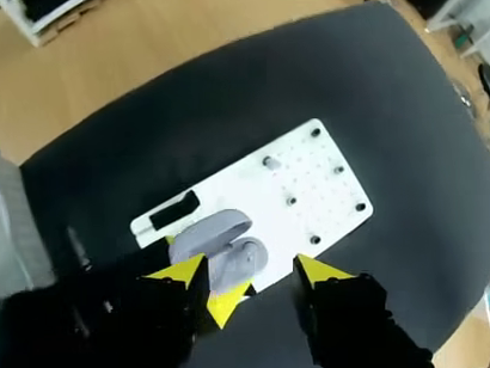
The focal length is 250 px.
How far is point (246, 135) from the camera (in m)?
0.344
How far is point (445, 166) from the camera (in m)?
0.374
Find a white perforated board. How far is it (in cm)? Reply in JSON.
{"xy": [306, 169], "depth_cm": 33.6}
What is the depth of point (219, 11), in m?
1.290
